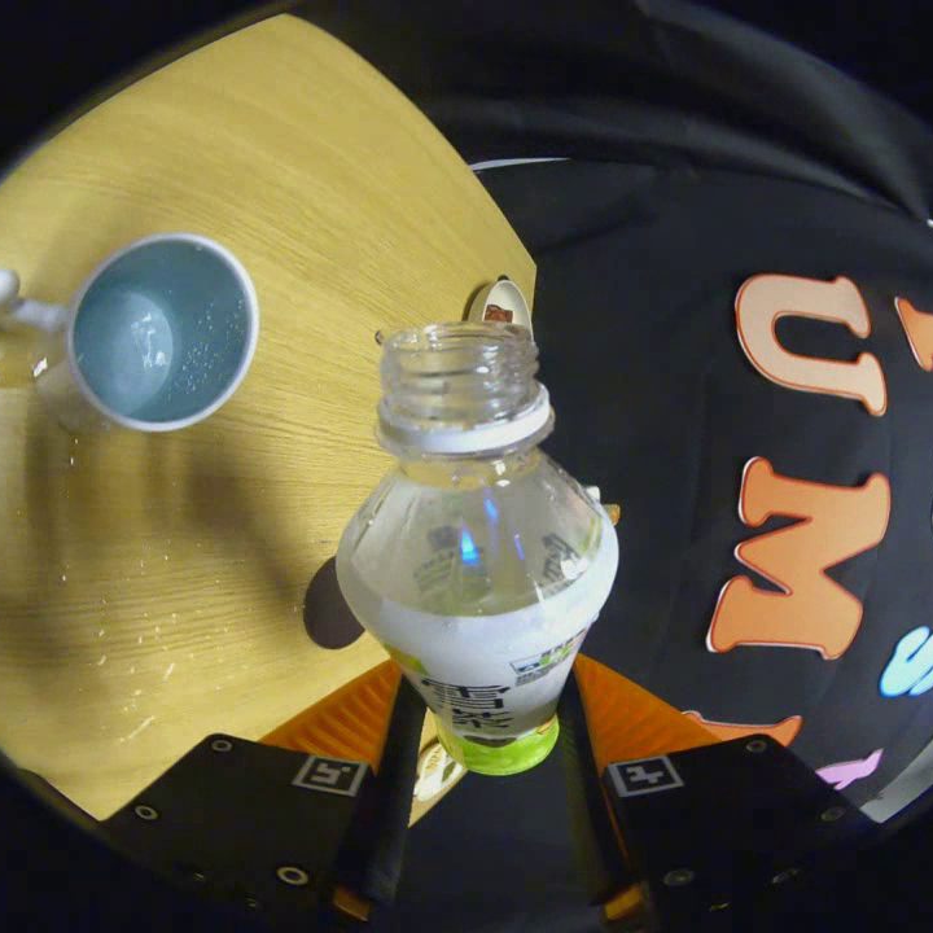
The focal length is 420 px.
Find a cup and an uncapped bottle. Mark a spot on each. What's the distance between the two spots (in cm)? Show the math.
Cup: pixel (163, 332), depth ≈ 14.9 cm
Uncapped bottle: pixel (480, 570), depth ≈ 7.4 cm
Difference across the image ≈ 19.1 cm
Depth difference = 14.9 − 7.4 = 7.5 cm
Distance = √(difference across the image² + depth difference²) = √(19.1² + 7.5²) = 20.5 cm
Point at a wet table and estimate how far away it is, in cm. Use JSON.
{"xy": [200, 570], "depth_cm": 19.8}
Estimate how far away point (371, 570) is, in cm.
7.9
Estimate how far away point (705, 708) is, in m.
0.554
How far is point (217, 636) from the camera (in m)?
0.203
